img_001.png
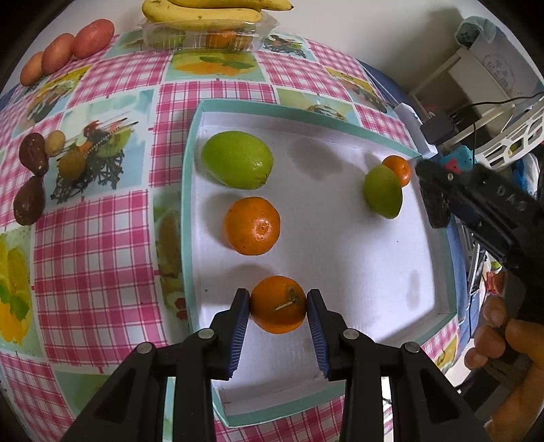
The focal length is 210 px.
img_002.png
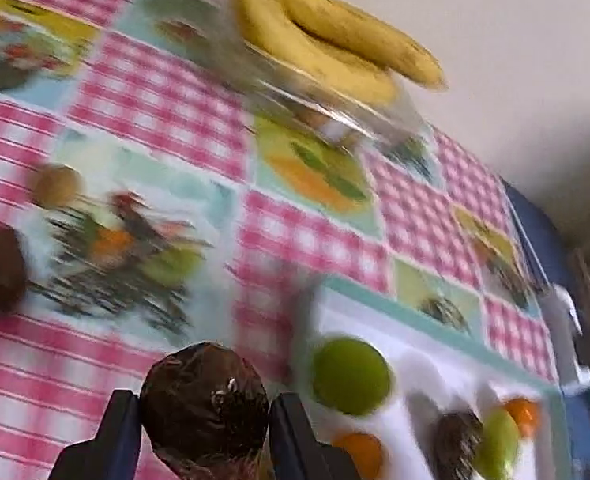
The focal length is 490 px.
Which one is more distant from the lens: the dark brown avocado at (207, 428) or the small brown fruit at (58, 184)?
The small brown fruit

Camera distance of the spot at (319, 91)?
Around 35.1 cm

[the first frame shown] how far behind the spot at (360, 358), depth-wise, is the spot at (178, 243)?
Around 7.2 cm

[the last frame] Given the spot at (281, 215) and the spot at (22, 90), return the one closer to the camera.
The spot at (22, 90)

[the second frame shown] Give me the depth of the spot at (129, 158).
Around 27.6 cm

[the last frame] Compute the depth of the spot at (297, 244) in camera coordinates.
Around 31.9 cm

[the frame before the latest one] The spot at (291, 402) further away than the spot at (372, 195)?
No

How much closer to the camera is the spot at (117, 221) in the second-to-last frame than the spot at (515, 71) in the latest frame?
40.9 cm

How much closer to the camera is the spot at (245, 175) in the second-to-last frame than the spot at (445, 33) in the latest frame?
36.6 cm

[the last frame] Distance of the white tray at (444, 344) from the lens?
Around 33.8 cm

